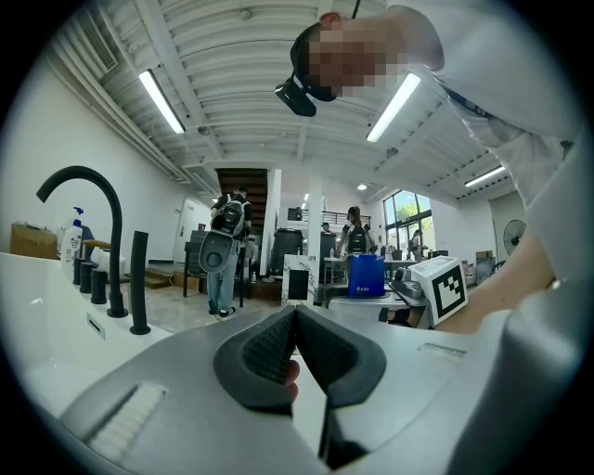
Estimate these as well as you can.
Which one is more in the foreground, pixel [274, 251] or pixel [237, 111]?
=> Pixel [237, 111]
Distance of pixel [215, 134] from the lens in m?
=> 2.06m
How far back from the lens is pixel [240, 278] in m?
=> 1.88m
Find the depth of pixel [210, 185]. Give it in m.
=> 3.56m
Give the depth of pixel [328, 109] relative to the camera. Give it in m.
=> 1.62m
